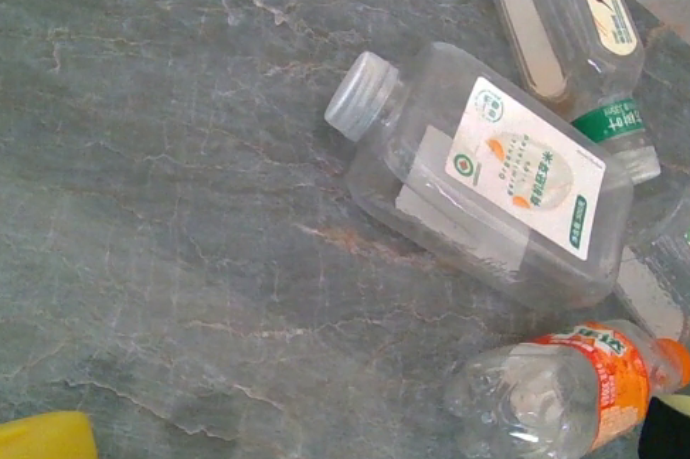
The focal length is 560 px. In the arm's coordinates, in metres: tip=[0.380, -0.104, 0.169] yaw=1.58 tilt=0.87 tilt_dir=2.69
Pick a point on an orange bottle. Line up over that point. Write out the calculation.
Orange bottle: pixel (573, 393)
Where the gripper would land: (192, 410)
Error right in the image ≈ 0.143 m
Error up in the image ≈ 0.005 m
Image right, in the arm's axes = (cos(yaw), sin(yaw)) = (cos(1.58), sin(1.58)) = (-0.009, 1.000)
Image up, in the arm's axes = (-sin(yaw), cos(yaw)) = (-1.000, -0.009)
Move = error right × image right + error up × image up = 0.143 × (-0.009, 1.000) + 0.005 × (-1.000, -0.009) = (-0.006, 0.143) m
New position = tip + move = (0.380, -0.104) + (-0.006, 0.143) = (0.374, 0.039) m
Length of the move = √((-0.006)² + 0.143²) = 0.143 m
Already lined up (within 0.02 m)? 0.143 ≥ 0.02, so no
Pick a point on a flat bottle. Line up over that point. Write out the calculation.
Flat bottle: pixel (492, 177)
Where the gripper would land: (192, 410)
Error right in the image ≈ 0.118 m
Error up in the image ≈ 0.102 m
Image right, in the arm's axes = (cos(yaw), sin(yaw)) = (cos(1.58), sin(1.58)) = (-0.009, 1.000)
Image up, in the arm's axes = (-sin(yaw), cos(yaw)) = (-1.000, -0.009)
Move = error right × image right + error up × image up = 0.118 × (-0.009, 1.000) + 0.102 × (-1.000, -0.009) = (-0.103, 0.117) m
New position = tip + move = (0.380, -0.104) + (-0.103, 0.117) = (0.277, 0.013) m
Length of the move = √((-0.103)² + 0.117²) = 0.156 m
Already lined up (within 0.02 m)? 0.156 ≥ 0.02, so no
